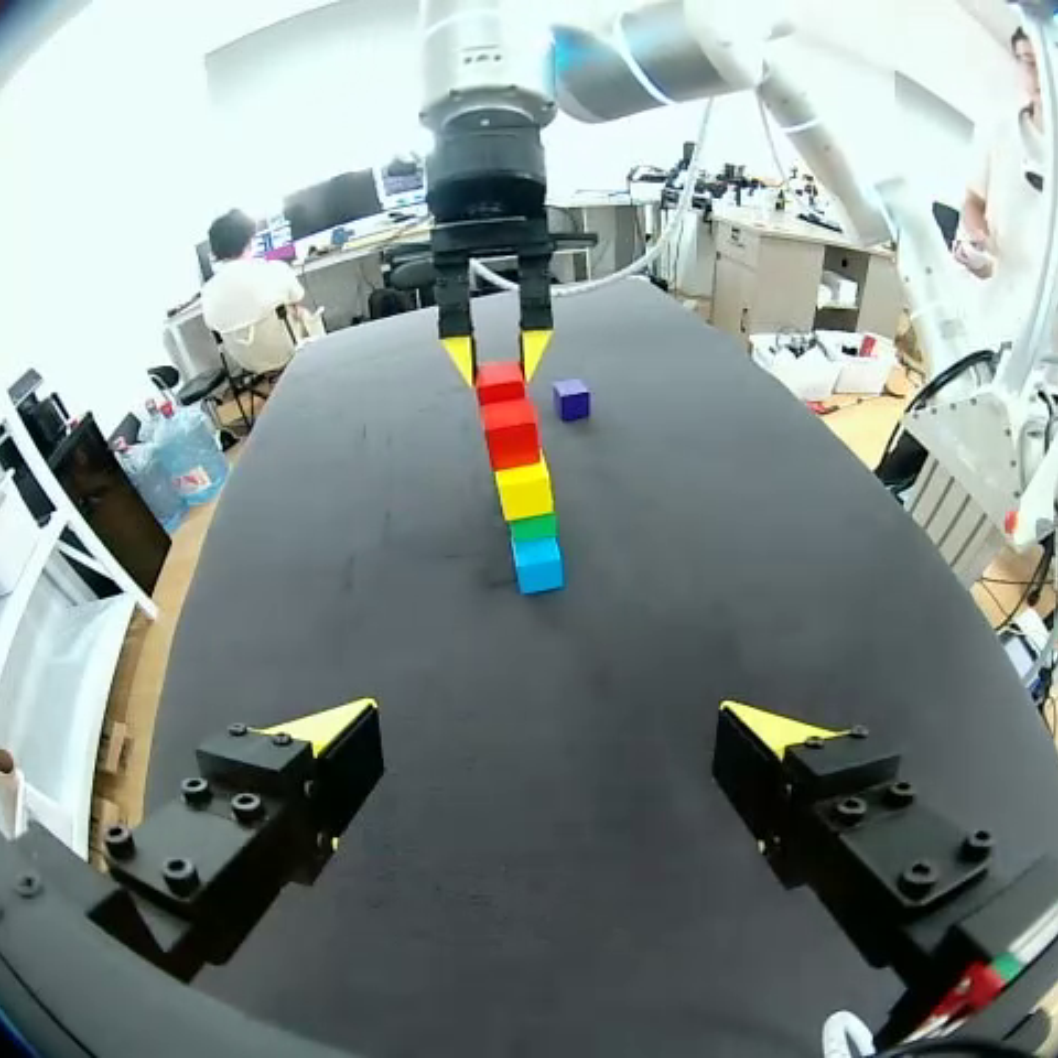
the red cube near (x=512, y=424) width estimate: 1.2 inches
Euclidean the blue cube near (x=536, y=556)–the purple cube near (x=571, y=395): 8.3 inches
